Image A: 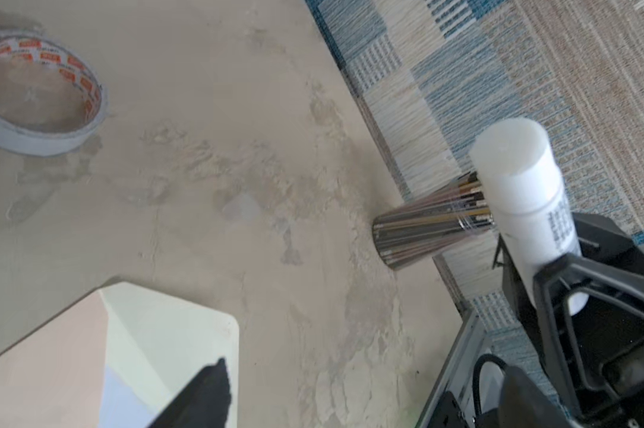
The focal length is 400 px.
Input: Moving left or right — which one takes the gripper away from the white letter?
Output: right
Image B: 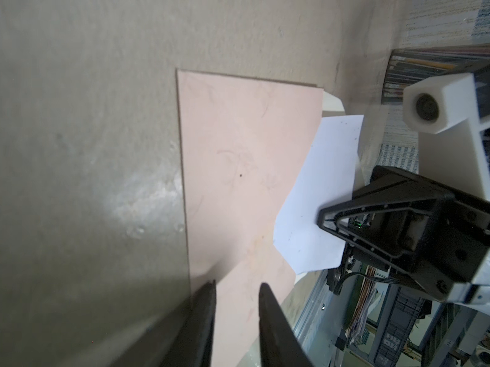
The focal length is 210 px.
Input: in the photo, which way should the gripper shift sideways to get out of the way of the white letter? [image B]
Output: left
